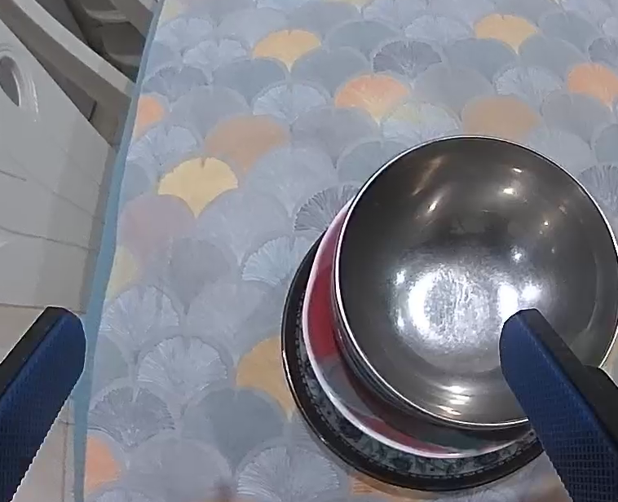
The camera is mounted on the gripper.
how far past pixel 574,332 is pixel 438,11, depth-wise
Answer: 210 mm
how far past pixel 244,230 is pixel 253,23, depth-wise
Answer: 81 mm
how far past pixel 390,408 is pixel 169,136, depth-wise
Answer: 181 mm
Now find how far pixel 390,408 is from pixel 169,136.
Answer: 268 mm
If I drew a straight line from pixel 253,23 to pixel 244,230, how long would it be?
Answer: 203 mm
